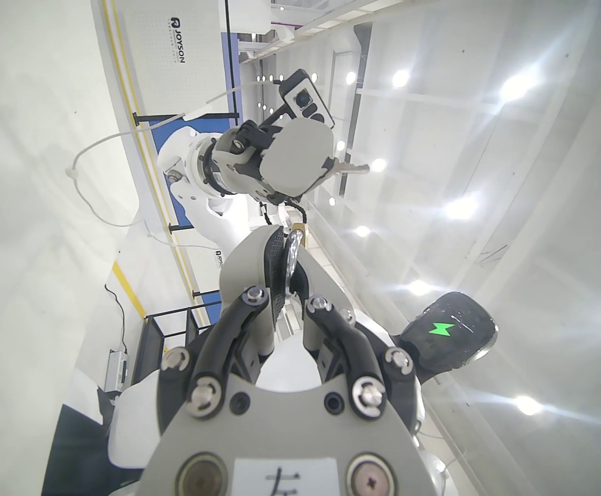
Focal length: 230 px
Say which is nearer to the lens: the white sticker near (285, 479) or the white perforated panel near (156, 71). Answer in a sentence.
Between the white perforated panel near (156, 71) and the white sticker near (285, 479), the nearer to the camera turns out to be the white sticker.
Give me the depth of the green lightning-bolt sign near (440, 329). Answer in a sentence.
From the lens, the green lightning-bolt sign near (440, 329) is about 0.53 meters away.
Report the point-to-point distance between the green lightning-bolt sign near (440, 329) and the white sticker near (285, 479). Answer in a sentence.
The 3D distance between the green lightning-bolt sign near (440, 329) and the white sticker near (285, 479) comes to 0.62 meters.
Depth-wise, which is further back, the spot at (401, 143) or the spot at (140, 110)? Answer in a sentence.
Ranking the spot at (401, 143) and the spot at (140, 110) by depth, the farther comes out as the spot at (401, 143).
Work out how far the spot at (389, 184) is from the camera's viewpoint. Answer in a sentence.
Measured from the camera, the spot at (389, 184) is 4.56 meters away.
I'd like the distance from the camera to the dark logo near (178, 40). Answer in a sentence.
Seen from the camera, the dark logo near (178, 40) lies at a depth of 2.00 meters.
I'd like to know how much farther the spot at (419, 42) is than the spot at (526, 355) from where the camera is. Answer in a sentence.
Relative to the camera, the spot at (419, 42) is deeper than the spot at (526, 355) by 0.63 meters.
